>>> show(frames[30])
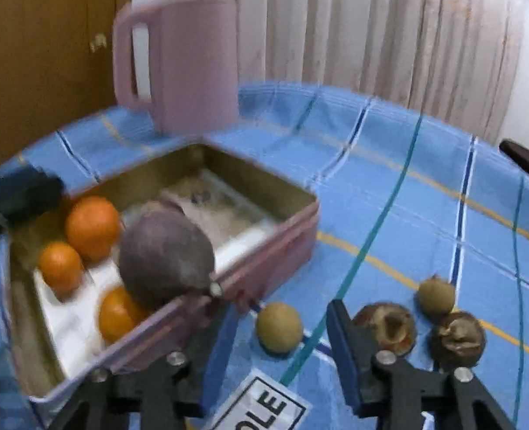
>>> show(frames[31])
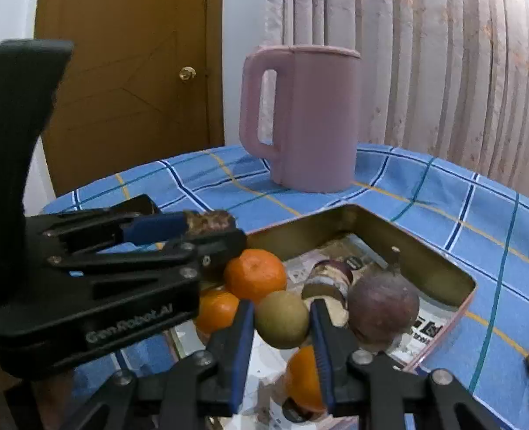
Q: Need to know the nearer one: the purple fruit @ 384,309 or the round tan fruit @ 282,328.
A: the round tan fruit
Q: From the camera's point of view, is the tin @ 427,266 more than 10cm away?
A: yes
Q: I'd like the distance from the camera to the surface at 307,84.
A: about 32.6cm
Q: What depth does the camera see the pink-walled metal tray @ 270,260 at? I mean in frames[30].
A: about 14.5cm
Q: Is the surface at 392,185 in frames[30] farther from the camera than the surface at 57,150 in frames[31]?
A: no
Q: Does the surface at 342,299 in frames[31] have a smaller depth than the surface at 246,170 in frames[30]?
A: yes
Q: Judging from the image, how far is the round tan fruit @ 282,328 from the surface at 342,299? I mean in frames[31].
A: about 8.2cm
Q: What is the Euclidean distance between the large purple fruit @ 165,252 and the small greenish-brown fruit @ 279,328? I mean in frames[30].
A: about 6.6cm
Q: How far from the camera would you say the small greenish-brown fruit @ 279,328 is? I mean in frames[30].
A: about 12.5cm
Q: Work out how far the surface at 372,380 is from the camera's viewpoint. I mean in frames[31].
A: about 5.9cm
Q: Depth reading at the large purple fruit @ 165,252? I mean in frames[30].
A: about 10.5cm
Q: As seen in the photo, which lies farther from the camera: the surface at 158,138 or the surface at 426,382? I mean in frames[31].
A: the surface at 158,138
